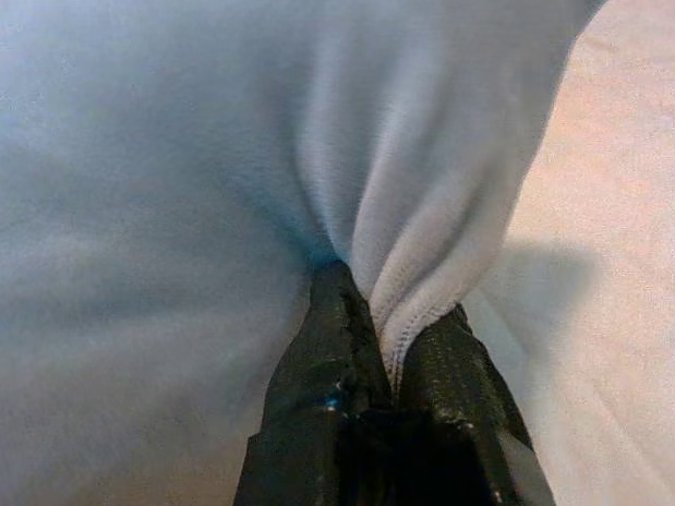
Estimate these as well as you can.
Q: quick q: point (x=199, y=284) under 12 cm from the cam?
A: Yes.
Q: I'm checking: point (x=149, y=87) further than 3 cm from the camera?
A: Yes.
Q: Say the depth of point (x=192, y=14). Measure in centimeters.
A: 7.6
